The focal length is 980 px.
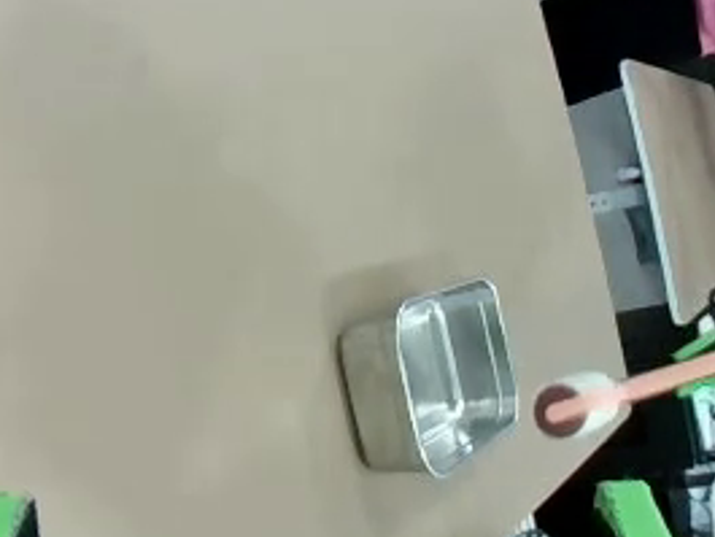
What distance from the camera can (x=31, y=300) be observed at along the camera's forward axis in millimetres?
465

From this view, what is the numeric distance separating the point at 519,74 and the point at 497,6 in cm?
8.4

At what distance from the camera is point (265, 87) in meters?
0.68

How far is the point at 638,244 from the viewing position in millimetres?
2207

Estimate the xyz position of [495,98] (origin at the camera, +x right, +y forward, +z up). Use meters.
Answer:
(0.151, 1.048, 0.184)

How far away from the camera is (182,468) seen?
0.53 meters

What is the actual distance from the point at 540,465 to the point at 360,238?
0.36 m

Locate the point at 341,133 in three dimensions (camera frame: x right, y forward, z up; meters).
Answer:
(-0.012, 0.752, 0.104)

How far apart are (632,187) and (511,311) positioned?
132.0cm

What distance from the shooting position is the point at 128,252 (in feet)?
1.74

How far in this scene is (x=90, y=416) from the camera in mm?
483

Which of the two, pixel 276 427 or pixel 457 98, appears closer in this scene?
pixel 276 427

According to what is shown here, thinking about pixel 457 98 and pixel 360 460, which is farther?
pixel 457 98

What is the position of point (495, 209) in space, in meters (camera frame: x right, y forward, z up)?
(0.139, 0.978, 0.059)

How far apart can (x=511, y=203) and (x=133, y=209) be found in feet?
1.84

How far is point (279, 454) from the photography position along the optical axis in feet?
2.00

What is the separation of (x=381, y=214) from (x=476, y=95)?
283 mm

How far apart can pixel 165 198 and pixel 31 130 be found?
103mm

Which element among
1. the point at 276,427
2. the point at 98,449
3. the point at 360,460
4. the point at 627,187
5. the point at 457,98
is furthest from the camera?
the point at 627,187

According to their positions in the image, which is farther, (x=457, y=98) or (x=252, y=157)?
(x=457, y=98)

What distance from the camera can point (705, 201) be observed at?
2521 millimetres

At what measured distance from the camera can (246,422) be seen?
0.59 meters

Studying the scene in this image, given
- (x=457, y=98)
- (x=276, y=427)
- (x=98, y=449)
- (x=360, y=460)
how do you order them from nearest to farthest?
(x=98, y=449)
(x=276, y=427)
(x=360, y=460)
(x=457, y=98)
